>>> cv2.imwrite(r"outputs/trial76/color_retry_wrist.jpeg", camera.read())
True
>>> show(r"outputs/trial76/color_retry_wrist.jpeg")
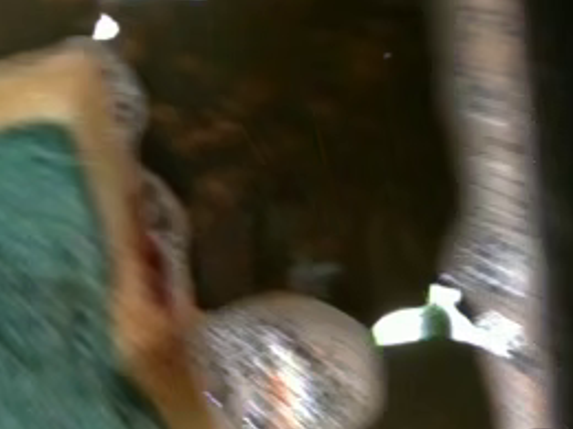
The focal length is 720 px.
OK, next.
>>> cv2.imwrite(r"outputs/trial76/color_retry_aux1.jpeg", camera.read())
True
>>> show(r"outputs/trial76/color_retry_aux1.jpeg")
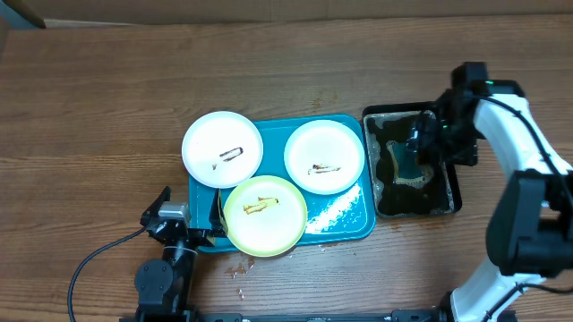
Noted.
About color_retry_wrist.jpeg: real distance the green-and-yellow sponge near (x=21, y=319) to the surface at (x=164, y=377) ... 2.9 centimeters
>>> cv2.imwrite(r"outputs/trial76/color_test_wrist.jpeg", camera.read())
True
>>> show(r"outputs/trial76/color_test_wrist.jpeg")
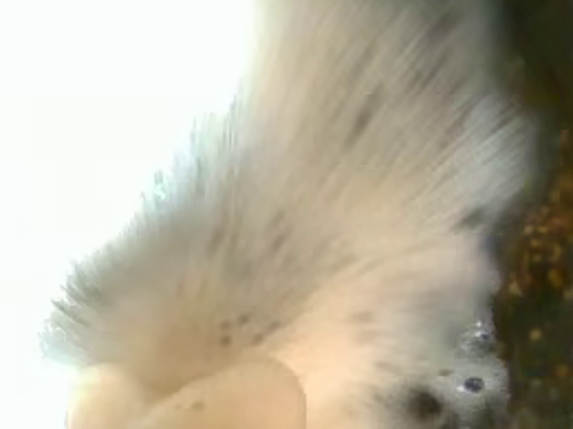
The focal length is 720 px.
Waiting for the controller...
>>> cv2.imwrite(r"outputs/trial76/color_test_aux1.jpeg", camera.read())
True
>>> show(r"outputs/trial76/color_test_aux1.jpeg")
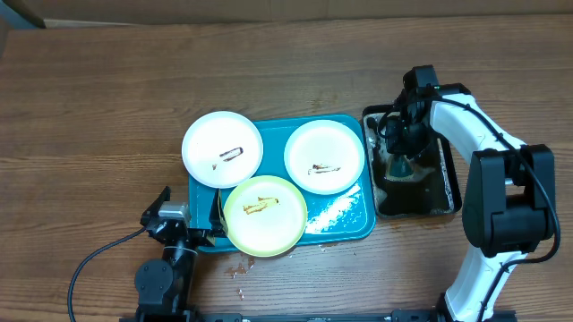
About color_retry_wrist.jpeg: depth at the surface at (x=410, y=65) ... 11.9 centimeters
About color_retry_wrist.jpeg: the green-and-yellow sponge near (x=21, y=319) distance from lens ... 11.3 centimeters
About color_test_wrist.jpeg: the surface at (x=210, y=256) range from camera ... 8.7 centimeters
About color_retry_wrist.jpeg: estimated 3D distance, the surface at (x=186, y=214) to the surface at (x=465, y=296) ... 5.2 centimeters
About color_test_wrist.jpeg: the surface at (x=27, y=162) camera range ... 8.5 centimeters
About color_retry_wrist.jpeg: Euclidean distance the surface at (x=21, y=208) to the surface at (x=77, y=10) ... 3.4 centimeters
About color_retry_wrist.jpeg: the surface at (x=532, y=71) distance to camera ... 12.1 centimeters
